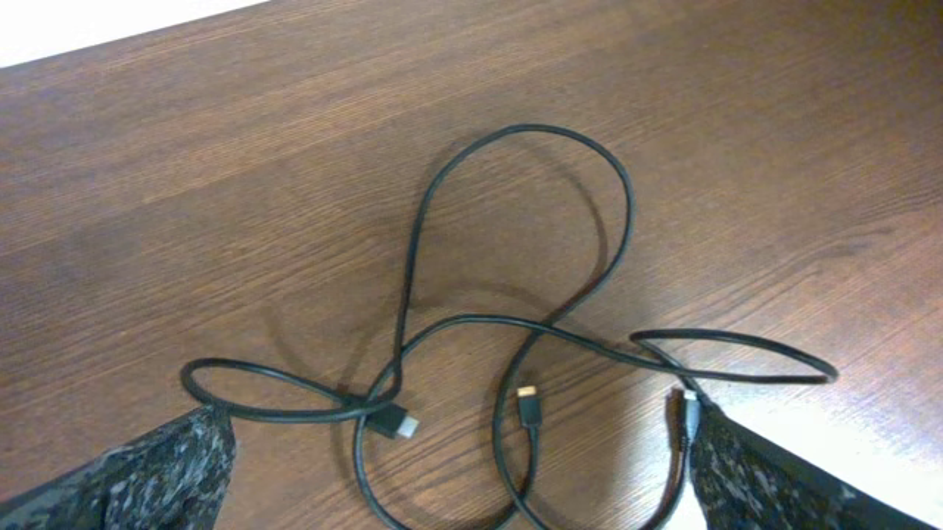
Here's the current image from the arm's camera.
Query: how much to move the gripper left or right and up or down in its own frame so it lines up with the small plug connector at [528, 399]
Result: right by 3.9cm, down by 15.7cm
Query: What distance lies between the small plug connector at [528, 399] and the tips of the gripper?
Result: 24.7cm
